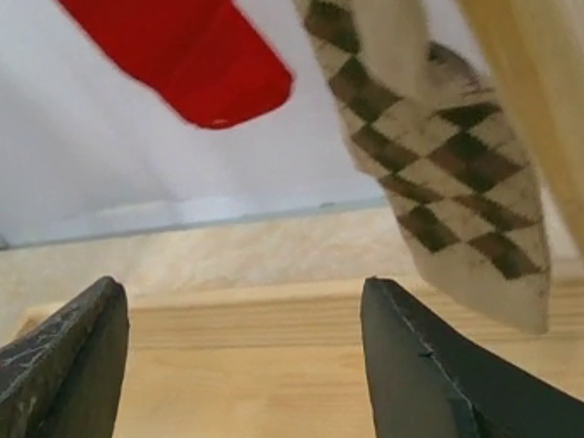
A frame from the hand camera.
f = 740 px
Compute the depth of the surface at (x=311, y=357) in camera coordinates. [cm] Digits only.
48.5
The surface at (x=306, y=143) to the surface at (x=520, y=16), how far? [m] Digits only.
0.496
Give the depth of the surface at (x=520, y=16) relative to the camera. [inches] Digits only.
4.9
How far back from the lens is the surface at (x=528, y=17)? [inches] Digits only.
4.9
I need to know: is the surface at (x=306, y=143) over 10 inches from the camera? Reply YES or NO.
YES.
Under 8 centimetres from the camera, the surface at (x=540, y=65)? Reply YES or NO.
NO.
